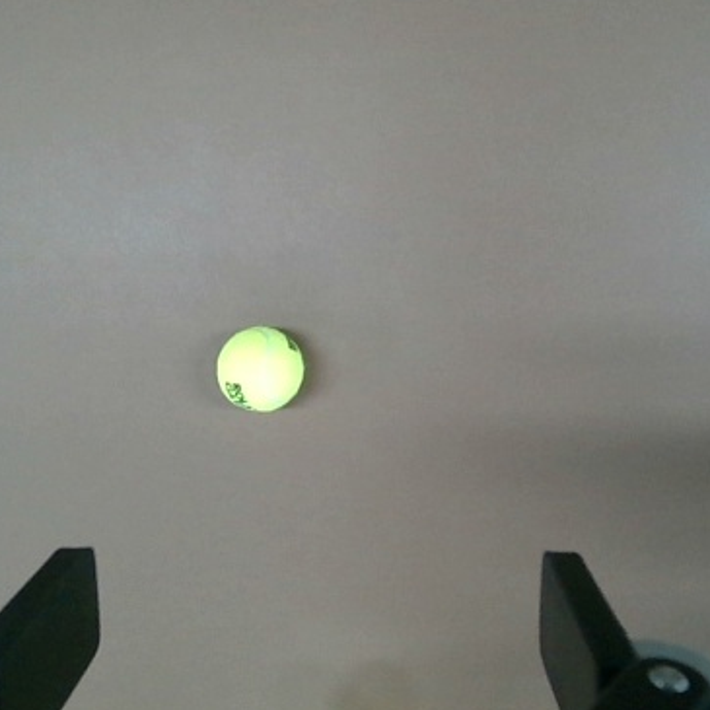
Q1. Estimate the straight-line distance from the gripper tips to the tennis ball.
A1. 42.4 centimeters

